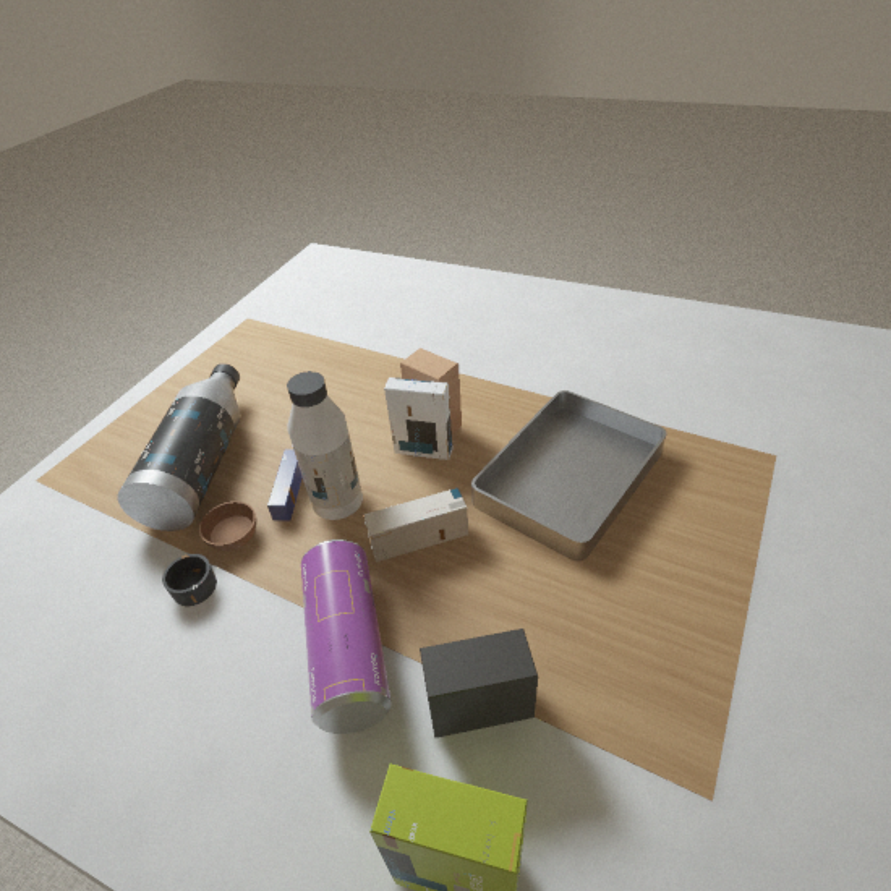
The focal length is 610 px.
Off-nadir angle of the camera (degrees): 46
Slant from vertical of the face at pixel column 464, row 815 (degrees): 90
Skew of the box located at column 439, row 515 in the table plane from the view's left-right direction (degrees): 18
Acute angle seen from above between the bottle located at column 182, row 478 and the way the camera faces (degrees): 7
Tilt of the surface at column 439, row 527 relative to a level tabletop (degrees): 90
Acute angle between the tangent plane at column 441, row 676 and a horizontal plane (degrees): 0
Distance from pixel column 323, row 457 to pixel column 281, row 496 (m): 0.08
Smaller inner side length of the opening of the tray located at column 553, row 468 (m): 0.11
